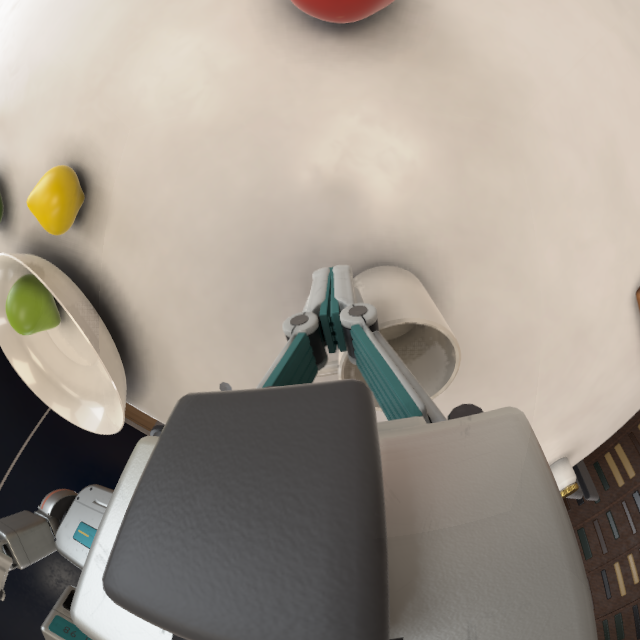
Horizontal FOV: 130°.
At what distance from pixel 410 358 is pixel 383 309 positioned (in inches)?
3.60

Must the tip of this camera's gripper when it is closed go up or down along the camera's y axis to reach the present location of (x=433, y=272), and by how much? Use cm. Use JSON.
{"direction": "up", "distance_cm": 2.9}

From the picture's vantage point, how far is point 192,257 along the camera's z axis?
0.828ft

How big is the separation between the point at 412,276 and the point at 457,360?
0.09 metres

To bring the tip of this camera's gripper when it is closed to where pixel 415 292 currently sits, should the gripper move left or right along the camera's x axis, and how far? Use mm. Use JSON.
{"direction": "right", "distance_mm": 62}

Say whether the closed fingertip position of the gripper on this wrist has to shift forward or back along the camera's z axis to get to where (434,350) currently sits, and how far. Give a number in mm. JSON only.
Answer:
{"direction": "forward", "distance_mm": 55}

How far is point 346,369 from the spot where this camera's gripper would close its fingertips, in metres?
0.07

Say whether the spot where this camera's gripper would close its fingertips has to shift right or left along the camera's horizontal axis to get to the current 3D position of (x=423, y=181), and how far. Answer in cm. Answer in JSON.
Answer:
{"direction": "right", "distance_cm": 7.7}

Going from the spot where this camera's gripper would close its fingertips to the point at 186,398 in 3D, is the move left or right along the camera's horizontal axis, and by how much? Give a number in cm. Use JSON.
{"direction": "left", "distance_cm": 3.0}

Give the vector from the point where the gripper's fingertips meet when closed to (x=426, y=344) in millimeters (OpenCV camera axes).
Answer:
(88, 38, 71)

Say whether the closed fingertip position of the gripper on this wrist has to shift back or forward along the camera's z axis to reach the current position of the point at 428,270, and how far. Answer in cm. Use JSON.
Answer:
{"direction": "forward", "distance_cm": 7.7}

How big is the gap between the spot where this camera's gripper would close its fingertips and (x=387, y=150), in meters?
0.13

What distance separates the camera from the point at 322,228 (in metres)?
0.23

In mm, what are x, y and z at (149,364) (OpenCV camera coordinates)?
(-236, 62, 338)

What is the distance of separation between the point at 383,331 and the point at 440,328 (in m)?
0.11

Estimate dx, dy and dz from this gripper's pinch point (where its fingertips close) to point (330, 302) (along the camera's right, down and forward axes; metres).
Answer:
(-0.004, 0.007, -0.029)

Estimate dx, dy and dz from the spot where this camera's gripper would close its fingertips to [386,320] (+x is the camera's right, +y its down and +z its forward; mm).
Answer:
(32, 16, -1)

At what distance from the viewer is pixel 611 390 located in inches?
13.45

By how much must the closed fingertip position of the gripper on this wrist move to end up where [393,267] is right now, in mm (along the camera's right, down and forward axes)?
(56, -31, 69)

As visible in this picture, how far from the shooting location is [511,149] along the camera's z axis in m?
0.18
